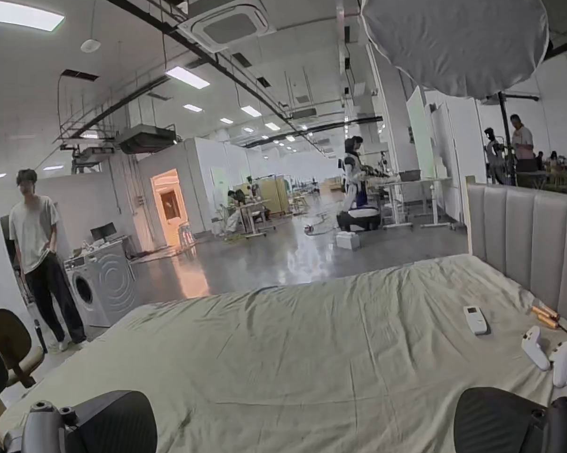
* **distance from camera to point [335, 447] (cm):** 37.2
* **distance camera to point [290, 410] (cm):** 49.8
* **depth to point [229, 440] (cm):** 43.5
